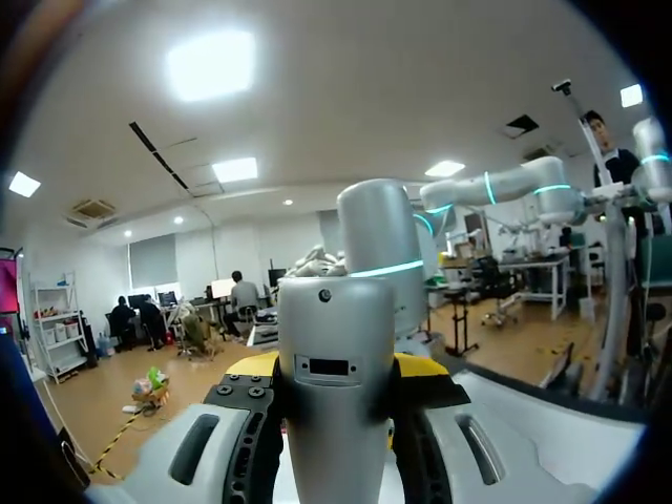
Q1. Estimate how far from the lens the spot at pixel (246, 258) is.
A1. 446 centimetres

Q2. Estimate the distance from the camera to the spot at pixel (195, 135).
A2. 166 centimetres

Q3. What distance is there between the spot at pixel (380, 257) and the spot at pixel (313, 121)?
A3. 234 centimetres

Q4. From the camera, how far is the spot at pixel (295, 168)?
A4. 311 centimetres

